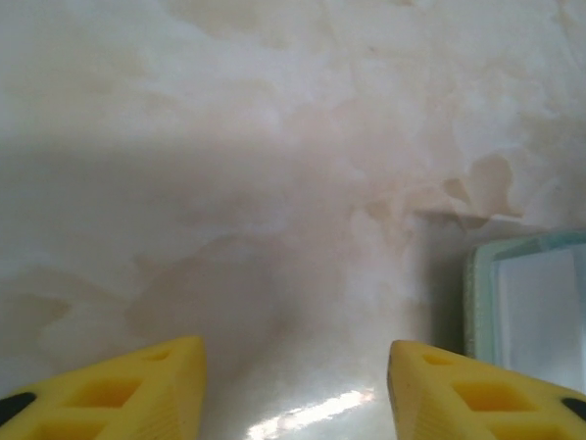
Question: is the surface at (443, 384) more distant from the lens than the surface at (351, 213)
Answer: no

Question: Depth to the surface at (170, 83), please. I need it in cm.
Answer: 9.9 cm

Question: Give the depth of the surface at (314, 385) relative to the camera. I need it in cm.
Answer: 11.3 cm

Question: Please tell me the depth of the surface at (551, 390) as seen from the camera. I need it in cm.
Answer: 6.6 cm

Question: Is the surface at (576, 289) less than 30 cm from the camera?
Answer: yes

